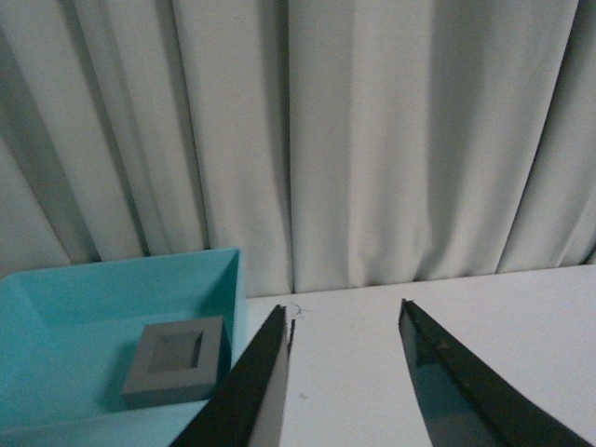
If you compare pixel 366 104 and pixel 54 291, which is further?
pixel 54 291

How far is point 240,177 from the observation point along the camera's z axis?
0.460 metres

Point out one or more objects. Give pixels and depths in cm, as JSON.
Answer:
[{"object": "box", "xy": [74, 307], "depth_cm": 53.3}, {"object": "cube", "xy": [177, 358], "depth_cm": 38.6}]

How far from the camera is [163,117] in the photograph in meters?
0.410

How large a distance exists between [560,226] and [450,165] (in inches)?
8.12

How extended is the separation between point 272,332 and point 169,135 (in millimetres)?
389

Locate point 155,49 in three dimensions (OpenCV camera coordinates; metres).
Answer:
(-0.146, -0.183, 0.377)

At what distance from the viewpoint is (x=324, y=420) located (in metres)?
0.405

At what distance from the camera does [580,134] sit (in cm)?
44.6

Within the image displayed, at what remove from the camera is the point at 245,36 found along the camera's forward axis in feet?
1.245

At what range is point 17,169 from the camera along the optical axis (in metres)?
0.447

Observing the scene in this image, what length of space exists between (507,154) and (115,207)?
1.637ft

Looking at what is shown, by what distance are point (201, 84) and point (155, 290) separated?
29.8 centimetres

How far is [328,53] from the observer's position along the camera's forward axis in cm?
37.8

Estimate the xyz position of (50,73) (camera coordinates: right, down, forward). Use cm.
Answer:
(-25.7, -16.1, 38.0)

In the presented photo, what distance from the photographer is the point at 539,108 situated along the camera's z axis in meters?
0.421

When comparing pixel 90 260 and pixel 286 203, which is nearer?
pixel 286 203

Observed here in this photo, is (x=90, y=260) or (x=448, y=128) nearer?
(x=448, y=128)
